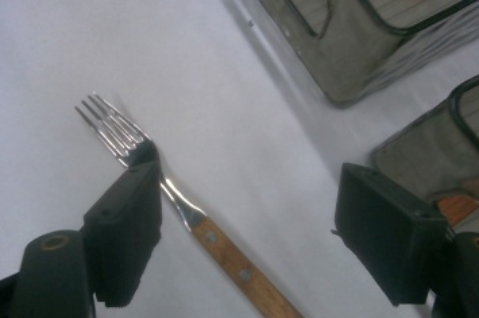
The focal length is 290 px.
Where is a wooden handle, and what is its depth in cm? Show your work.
Position in the image: (221, 252)
Edge pixels: (237, 286), (257, 268)
Span in the image = √((257 − 237)² + (286 − 268)²) = 27 px
Physical span ≈ 1.4 cm
Distance = focal length × physical span / span in the image = 290 × 1.4 / 27 = 15.0 cm
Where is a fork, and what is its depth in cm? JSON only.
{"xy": [122, 136], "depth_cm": 19.1}
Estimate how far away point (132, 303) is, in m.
0.169
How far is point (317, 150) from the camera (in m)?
0.183
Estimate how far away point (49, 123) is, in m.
0.198
